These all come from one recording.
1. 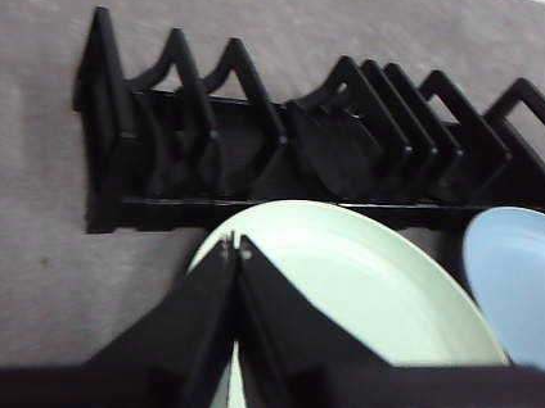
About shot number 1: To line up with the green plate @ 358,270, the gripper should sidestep right.
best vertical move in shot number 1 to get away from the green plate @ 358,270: up
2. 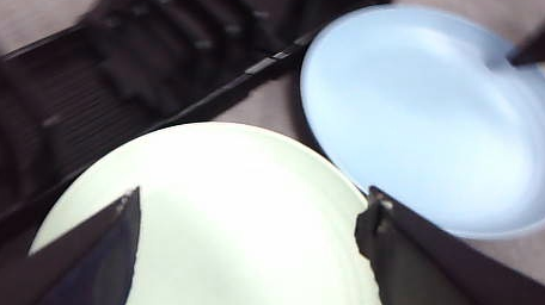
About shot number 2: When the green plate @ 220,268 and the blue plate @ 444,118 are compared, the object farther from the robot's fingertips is the blue plate.
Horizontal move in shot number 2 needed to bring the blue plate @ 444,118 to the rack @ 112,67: left.
